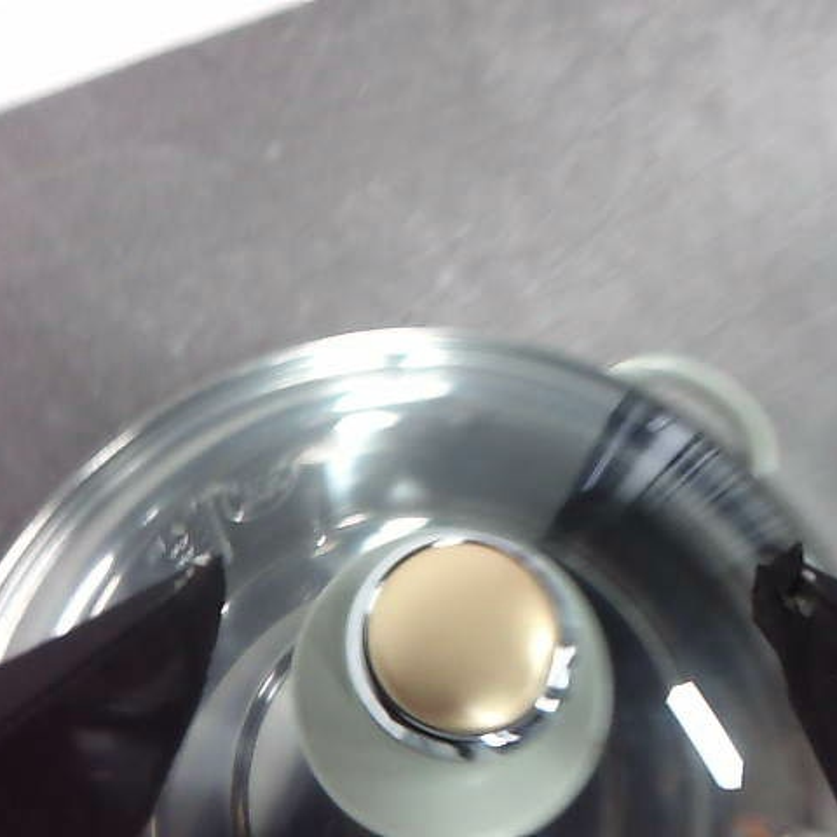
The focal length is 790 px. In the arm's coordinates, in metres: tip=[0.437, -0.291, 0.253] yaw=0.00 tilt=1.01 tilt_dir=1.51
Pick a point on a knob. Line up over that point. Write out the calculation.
Knob: pixel (459, 642)
Going straight down, the gripper lands at: (478, 653)
Offset right in the image ≈ -0.004 m
Offset up in the image ≈ 0.002 m
Image right, in the arm's axes = (cos(yaw), sin(yaw)) = (cos(0.00), sin(0.00)) = (1.000, 0.000)
Image up, in the arm's axes = (-sin(yaw), cos(yaw)) = (0.000, 1.000)
Move = offset right × image right + offset up × image up = -0.004 × (1.000, 0.000) + 0.002 × (0.000, 1.000) = (-0.004, 0.002) m
Target = tip + move = (0.437, -0.291) + (-0.004, 0.002) = (0.433, -0.289) m
Length of the move = √((-0.004)² + 0.002²) = 0.004 m
Lined up before the move (within 0.02 m)? 0.004 < 0.02, so yes
